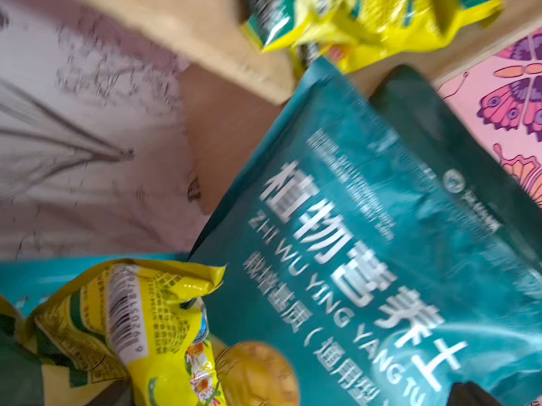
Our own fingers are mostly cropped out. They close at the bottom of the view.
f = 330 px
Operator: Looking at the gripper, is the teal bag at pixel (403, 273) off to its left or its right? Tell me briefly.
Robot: Right, no doubt.
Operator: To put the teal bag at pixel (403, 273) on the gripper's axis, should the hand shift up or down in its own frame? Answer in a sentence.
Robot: You'd move down.
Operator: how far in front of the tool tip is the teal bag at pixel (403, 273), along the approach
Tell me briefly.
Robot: 89 mm.
